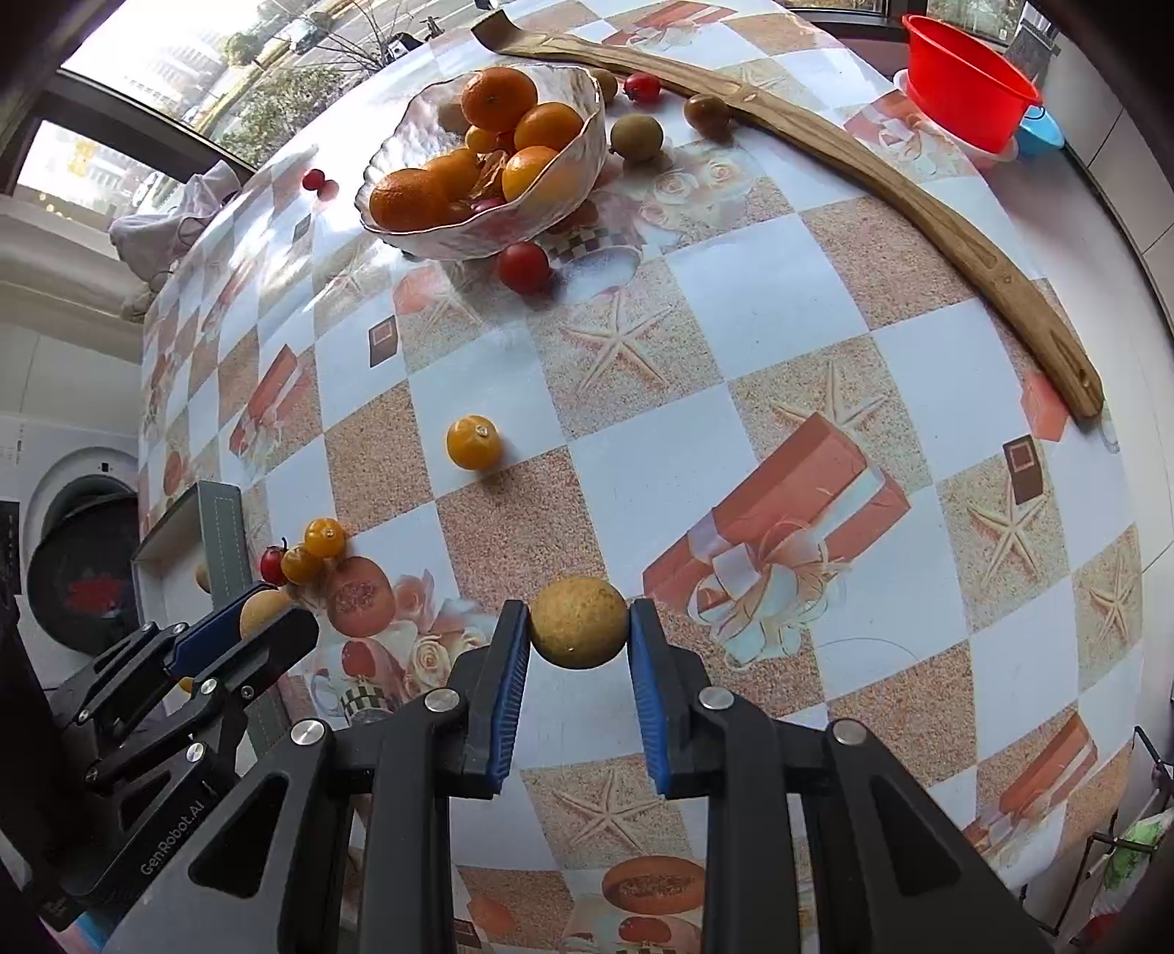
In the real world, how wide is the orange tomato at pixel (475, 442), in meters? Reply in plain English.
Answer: The real-world width of the orange tomato at pixel (475, 442) is close to 0.022 meters.
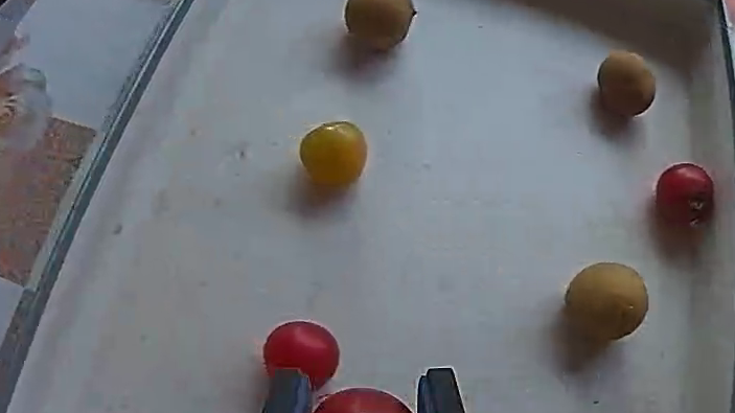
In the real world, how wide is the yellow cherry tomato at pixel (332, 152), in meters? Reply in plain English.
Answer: The real-world width of the yellow cherry tomato at pixel (332, 152) is close to 0.022 meters.
